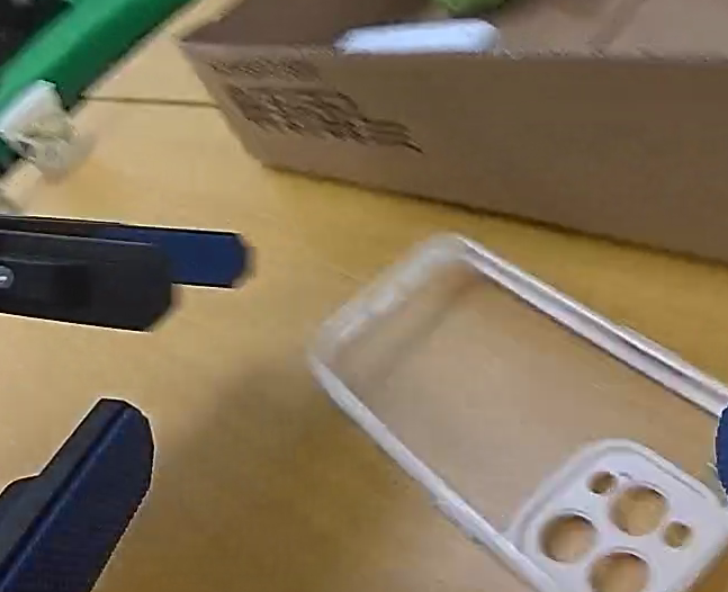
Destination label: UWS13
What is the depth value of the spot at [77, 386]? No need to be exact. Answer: 336 mm.
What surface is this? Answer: A light wooden tabletop
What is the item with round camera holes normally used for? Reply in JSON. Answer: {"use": "protecting a phone"}
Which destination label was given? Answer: UWS13
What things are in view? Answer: A phone case, a cardboard box with a white item and something green in it, a green object at the top left, and dark gripper jaws are in view.
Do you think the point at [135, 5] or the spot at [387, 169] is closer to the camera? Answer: The spot at [387, 169].
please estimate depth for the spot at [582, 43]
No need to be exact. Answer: 312 mm.
